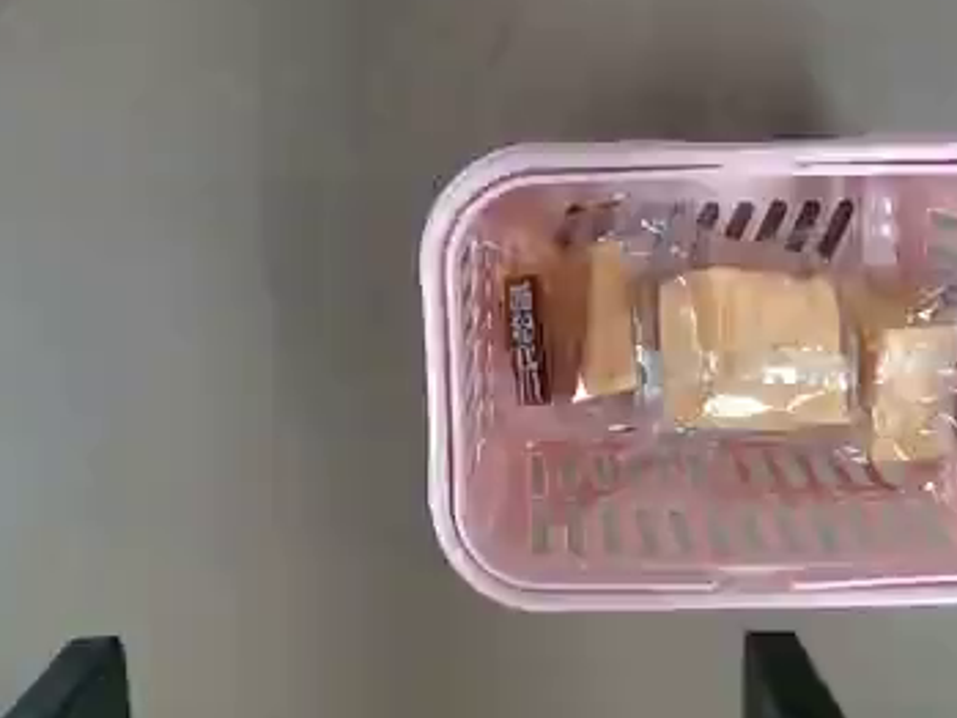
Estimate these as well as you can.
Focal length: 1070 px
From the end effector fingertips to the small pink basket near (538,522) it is 375 mm.
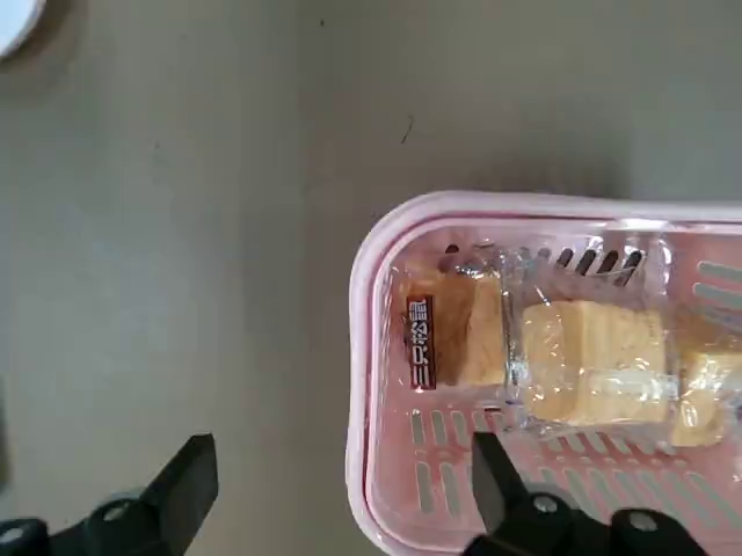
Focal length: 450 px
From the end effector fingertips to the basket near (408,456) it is 206 mm.
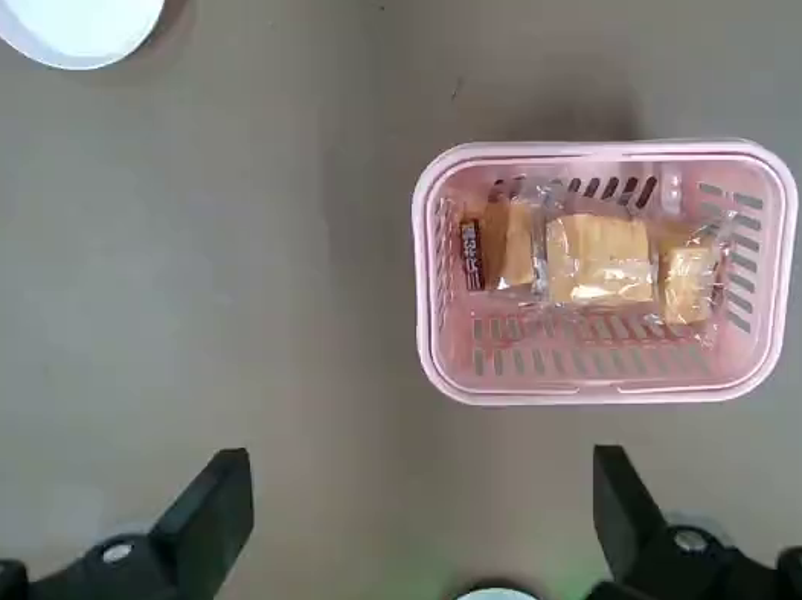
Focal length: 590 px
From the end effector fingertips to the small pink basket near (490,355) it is 357 mm.
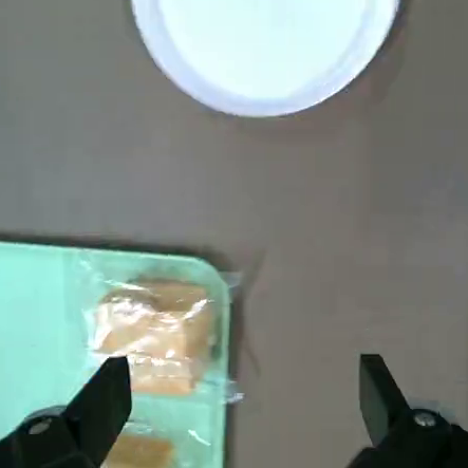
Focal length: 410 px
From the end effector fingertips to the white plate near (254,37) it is 232 mm.
